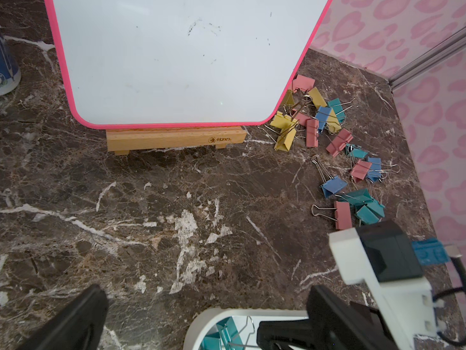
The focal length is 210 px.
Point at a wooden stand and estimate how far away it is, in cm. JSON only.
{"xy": [124, 140], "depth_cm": 24.8}
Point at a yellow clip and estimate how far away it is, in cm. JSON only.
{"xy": [286, 137], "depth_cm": 39.4}
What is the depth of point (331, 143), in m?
0.452
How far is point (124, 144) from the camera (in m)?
0.252
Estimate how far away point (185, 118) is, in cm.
28.0
